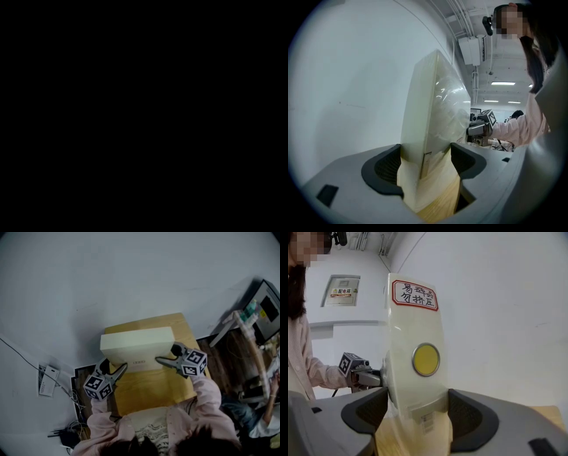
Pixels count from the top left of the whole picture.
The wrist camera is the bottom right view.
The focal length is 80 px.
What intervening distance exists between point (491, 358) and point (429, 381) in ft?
1.114

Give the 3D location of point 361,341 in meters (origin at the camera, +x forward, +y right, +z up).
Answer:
(0.755, -0.724, 0.029)

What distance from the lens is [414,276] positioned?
0.623 meters

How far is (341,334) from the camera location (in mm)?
625

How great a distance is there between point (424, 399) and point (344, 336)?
1.047m

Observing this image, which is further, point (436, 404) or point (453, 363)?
point (453, 363)

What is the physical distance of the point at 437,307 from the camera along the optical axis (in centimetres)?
10.5

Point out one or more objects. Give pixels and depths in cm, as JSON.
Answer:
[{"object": "red-bordered label", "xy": [415, 294], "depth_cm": 9.3}, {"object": "round yellow sticker", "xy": [426, 359], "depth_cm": 9.0}]

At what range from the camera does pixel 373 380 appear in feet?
0.607

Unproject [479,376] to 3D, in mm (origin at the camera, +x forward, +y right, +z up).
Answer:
(342, 235, -143)

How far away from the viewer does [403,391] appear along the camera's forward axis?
0.248 feet

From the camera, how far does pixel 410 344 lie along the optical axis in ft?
0.278

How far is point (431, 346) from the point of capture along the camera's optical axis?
95 millimetres

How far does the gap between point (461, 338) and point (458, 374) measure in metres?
0.183

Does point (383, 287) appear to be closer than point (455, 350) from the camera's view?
No

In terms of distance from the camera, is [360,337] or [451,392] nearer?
[451,392]

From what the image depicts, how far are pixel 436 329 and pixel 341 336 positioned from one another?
105.0 cm

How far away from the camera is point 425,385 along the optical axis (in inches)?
3.41
